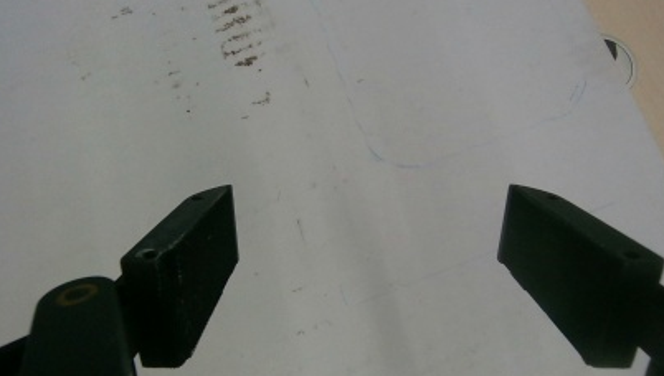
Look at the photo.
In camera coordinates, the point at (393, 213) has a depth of 24.8 centimetres.
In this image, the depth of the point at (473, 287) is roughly 24.0 centimetres.
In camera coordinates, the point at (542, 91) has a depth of 26.4 centimetres.
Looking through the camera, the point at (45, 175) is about 25.1 centimetres away.
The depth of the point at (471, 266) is 24.2 centimetres.
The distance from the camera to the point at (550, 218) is 8.1 centimetres.
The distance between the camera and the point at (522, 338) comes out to 23.4 centimetres.
